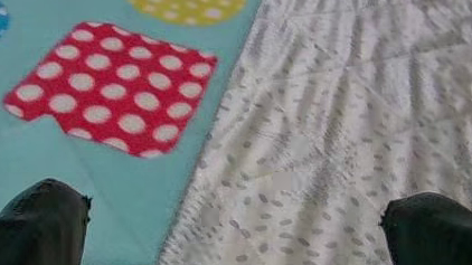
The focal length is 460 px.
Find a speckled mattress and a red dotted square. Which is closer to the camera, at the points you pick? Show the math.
Speckled mattress: at (396, 75), depth: about 44.3 cm
Red dotted square: at (125, 90), depth: about 36.0 cm
Depths: 36.0 < 44.3
Closer: red dotted square
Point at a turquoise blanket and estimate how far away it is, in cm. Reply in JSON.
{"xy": [20, 53], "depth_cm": 37.0}
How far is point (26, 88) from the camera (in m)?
0.344
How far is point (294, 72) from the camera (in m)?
0.419
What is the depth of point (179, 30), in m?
0.426
